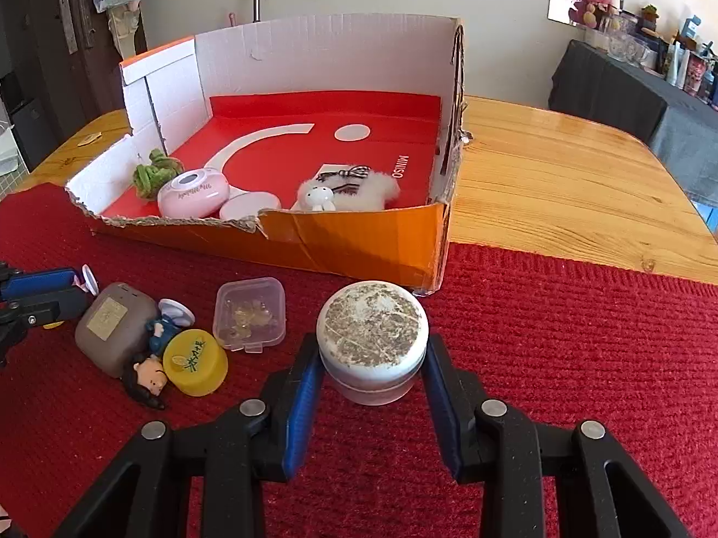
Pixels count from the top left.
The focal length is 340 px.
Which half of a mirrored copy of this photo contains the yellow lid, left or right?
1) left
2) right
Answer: 2)
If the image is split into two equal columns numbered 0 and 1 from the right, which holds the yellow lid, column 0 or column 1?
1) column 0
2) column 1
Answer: 2)
